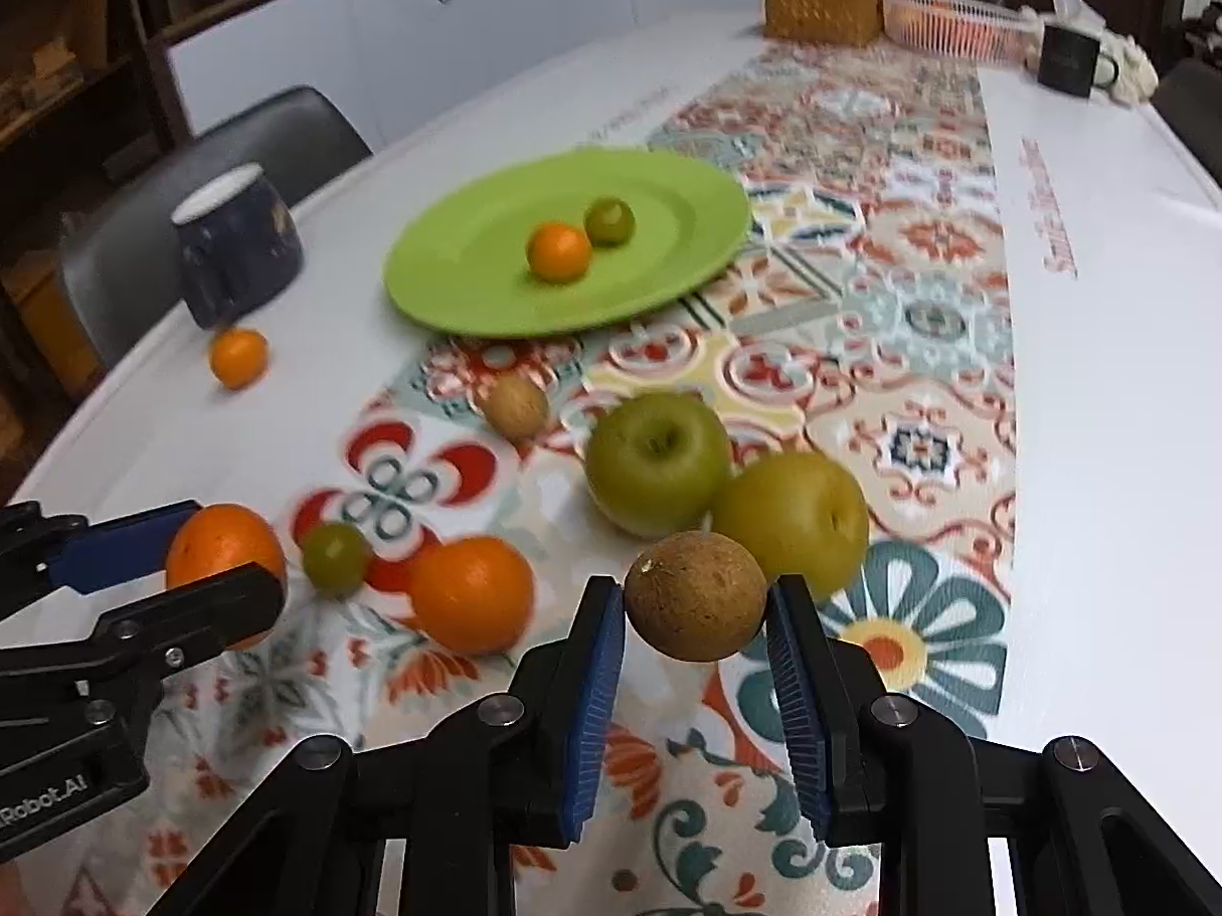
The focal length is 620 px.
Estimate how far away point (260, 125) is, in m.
0.466
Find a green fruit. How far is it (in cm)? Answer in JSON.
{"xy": [336, 553], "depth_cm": 19.0}
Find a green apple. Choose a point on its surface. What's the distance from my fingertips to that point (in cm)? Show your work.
Where the fingertips would meet: at (700, 598), depth ≈ 12.9 cm
Green apple: at (661, 453), depth ≈ 19.1 cm
Ahead = object depth − fingertip depth = 19.1 − 12.9 = 6.2 cm
Right of the fingertips ≈ -1.2 cm
Down from the fingertips ≈ -2.8 cm
Total distance = √(ahead² + right² + down²) = √(6.2² + (-1.2)² + (-2.8)²) = 6.9 cm
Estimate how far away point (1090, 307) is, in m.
0.305
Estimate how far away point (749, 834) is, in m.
0.146
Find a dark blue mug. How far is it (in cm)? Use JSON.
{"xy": [241, 253], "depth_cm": 31.9}
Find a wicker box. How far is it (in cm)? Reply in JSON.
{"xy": [806, 9], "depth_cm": 73.8}
